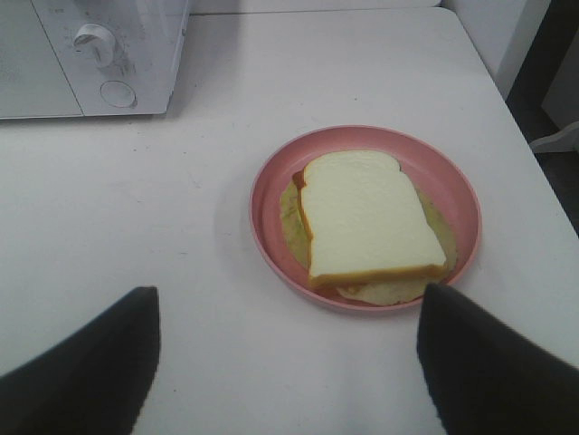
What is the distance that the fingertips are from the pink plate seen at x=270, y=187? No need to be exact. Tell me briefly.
About 329 mm from the pink plate seen at x=270, y=187.
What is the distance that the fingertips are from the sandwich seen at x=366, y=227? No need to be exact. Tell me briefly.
About 257 mm from the sandwich seen at x=366, y=227.
